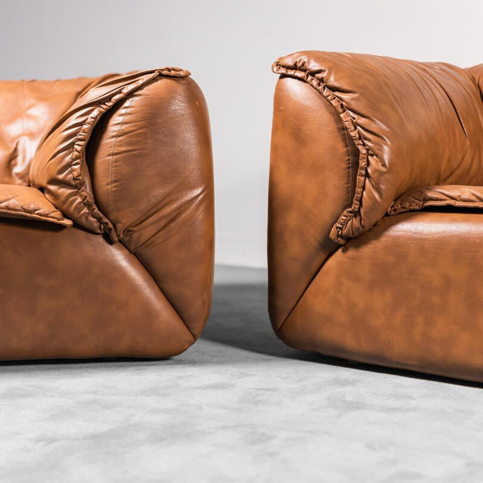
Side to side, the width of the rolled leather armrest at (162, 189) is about 27 cm.
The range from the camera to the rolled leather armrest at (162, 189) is 223 cm.
